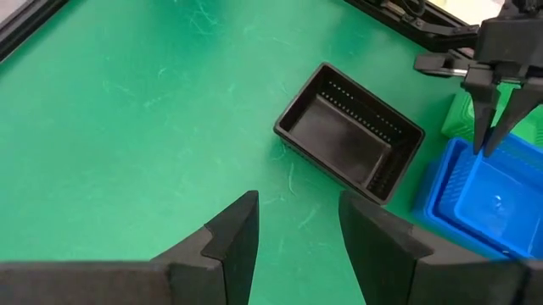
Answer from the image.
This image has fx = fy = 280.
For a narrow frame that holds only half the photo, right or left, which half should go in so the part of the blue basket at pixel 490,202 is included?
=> right
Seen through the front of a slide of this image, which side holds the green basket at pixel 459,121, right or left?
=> right
